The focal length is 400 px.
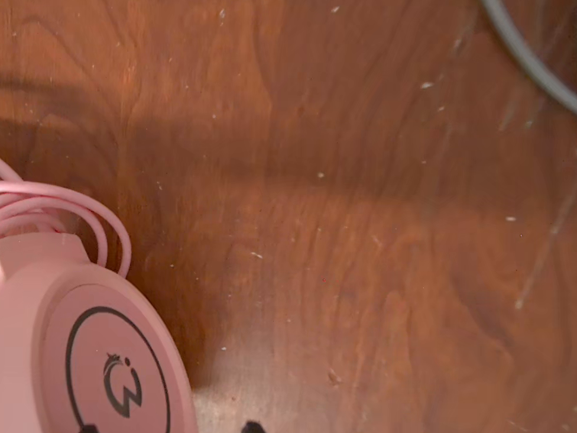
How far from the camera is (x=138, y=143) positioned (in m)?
0.166

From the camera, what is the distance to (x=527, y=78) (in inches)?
6.79

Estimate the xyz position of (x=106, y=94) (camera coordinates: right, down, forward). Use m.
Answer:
(-0.080, -0.051, 0.163)

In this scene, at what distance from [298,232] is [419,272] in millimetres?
48

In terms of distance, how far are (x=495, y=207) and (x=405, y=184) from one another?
3.2 cm

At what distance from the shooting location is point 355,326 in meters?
0.180

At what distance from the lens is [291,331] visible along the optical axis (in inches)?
7.06

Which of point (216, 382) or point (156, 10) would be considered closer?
point (156, 10)

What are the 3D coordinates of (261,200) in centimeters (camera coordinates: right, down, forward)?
(-1.3, -0.6, 17.2)

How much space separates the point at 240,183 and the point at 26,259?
0.295 feet

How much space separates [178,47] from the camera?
163mm

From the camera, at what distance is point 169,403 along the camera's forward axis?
0.133 m

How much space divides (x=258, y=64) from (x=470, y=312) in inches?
4.86

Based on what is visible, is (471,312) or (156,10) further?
(471,312)

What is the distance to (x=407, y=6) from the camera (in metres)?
0.167

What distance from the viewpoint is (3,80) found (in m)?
0.158

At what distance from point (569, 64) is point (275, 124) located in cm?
9.9

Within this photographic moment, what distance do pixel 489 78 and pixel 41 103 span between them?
18.1 cm

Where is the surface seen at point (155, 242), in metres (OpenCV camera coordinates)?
(-0.060, 0.011, 0.171)

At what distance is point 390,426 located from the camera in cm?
18.6
